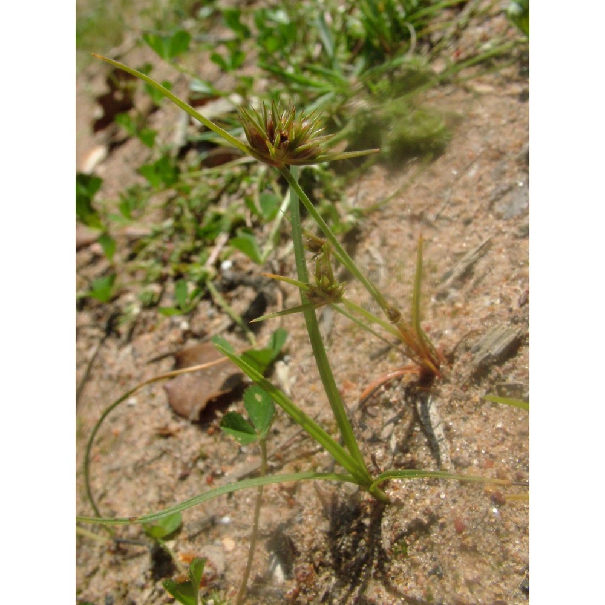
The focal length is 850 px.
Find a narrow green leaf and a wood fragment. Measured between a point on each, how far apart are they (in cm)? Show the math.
Narrow green leaf: pixel (216, 493), depth ≈ 16.2 cm
Wood fragment: pixel (434, 429), depth ≈ 17.9 cm
Offset in the image plane ≈ 4.5 cm
Depth offset = 17.9 - 16.2 = 1.7 cm
Distance = √(offset in the image plane² + depth offset²) = √(4.5² + 1.7²) = 4.8 cm
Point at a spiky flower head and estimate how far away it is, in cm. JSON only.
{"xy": [288, 137], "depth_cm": 14.5}
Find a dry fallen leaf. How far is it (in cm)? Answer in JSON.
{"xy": [200, 380], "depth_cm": 22.5}
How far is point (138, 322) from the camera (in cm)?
26.1
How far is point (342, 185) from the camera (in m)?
0.240
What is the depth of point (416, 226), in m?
0.214
